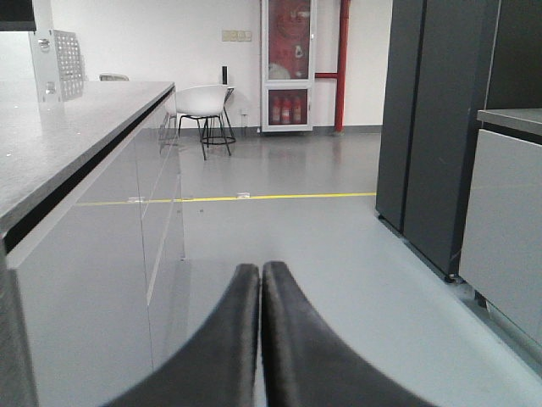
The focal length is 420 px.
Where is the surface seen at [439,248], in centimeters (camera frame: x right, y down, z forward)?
(86.4, 31.1, 201.6)

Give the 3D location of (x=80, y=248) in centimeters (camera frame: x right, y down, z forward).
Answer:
(-24.0, 8.7, 56.6)

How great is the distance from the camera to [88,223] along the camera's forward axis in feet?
2.007

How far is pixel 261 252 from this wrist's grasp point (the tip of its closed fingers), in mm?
2179

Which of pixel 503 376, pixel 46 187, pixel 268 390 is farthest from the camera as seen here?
pixel 503 376

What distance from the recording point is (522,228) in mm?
1463

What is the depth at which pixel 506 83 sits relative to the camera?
5.667ft

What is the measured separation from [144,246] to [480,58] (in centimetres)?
149.9

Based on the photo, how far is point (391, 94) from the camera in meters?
2.463

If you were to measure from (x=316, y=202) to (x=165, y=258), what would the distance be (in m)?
1.852

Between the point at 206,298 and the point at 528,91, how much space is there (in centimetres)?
161.3

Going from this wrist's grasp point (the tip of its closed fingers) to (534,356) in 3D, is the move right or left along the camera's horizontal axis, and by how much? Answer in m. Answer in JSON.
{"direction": "right", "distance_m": 0.953}

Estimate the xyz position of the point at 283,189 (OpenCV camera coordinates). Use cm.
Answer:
(19.4, 4.4, 334.5)

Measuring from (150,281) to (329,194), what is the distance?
91.80 inches

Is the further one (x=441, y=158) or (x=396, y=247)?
(x=396, y=247)

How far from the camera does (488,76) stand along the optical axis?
5.617 ft

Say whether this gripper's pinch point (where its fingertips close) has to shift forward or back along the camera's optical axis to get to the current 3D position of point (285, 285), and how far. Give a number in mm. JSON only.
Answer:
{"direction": "back", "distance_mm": 20}

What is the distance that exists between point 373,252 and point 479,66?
3.462 ft

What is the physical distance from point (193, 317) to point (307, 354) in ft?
5.675

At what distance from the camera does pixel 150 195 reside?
3.465 ft

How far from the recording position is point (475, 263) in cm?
173.1

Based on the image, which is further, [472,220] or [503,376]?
[472,220]

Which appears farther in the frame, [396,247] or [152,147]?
[396,247]

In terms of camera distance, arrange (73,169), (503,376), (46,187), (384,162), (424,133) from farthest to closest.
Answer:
(384,162) → (424,133) → (503,376) → (73,169) → (46,187)

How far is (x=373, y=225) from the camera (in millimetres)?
2615

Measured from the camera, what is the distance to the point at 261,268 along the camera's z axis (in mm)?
1986

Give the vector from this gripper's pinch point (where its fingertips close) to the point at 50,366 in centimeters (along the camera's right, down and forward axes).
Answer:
(-21.4, 15.8, 31.4)
